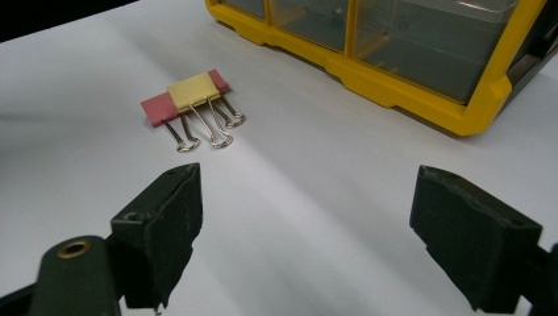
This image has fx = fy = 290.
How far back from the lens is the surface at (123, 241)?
I'd say 2.5 inches.
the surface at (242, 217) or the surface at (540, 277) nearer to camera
The closer one is the surface at (540, 277).
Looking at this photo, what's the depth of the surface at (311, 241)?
It's 7.3 inches away.
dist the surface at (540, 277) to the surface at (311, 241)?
About 5.1 inches apart.
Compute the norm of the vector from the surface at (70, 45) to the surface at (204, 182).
I'd say 15.2 inches.
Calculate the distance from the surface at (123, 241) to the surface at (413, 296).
Around 6.0 inches.
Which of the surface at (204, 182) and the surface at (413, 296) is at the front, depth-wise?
The surface at (413, 296) is in front.
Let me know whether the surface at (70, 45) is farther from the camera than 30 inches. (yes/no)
no
